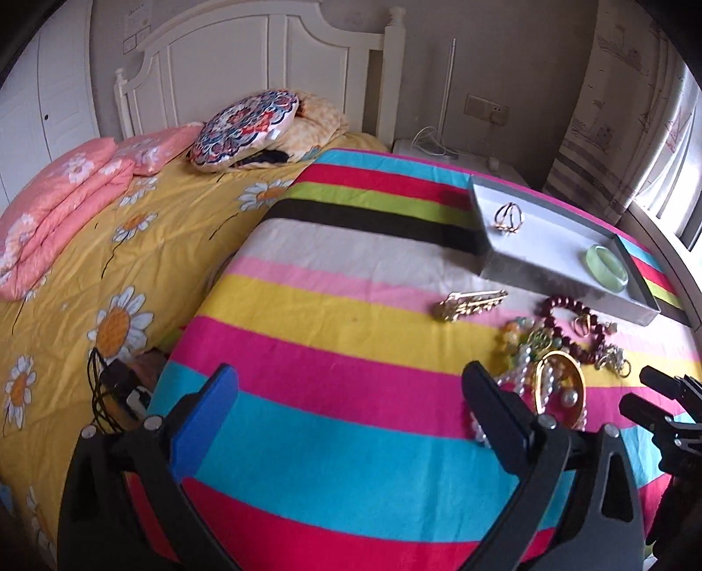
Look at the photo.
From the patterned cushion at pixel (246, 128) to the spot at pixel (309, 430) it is 743 millimetres.
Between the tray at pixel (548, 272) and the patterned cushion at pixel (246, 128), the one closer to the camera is the tray.
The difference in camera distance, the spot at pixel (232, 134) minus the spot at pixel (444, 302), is 413 millimetres.
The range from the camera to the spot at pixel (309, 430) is 138 millimetres.
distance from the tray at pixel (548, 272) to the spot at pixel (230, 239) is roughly 508 millimetres
